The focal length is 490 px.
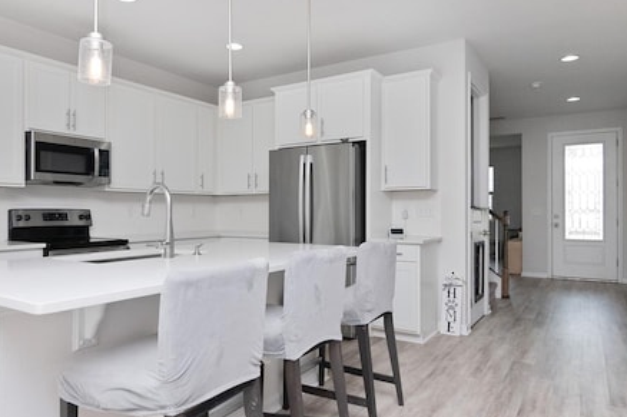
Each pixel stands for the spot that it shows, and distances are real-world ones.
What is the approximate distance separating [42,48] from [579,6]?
4.29 metres

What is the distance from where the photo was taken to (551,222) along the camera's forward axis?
8041mm

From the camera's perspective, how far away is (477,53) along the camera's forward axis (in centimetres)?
484

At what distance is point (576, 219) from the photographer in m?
7.93

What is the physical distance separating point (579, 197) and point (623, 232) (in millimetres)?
771

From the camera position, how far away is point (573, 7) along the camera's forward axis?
3825 mm

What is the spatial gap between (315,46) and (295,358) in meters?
3.38

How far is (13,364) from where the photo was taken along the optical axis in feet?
4.55

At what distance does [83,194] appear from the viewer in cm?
430

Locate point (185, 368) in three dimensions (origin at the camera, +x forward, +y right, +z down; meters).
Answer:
(1.34, -0.36, 0.45)

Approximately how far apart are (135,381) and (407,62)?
13.5 ft

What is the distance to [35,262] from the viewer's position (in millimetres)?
1998

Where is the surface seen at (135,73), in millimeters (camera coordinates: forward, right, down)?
(4858, -1846, -1390)

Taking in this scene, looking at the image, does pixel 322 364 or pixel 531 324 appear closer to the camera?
pixel 322 364

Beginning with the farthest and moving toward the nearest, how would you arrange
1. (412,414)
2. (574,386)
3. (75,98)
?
(75,98) → (574,386) → (412,414)

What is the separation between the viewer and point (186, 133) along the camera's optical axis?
200 inches

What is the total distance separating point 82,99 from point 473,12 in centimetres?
324

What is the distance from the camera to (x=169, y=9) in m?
3.60

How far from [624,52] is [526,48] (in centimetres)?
105

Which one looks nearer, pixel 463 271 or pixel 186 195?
pixel 463 271

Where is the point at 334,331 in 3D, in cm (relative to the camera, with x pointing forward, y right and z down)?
(217, 9, 54)

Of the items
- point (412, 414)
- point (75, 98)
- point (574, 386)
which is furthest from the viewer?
point (75, 98)

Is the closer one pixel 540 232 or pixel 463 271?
pixel 463 271
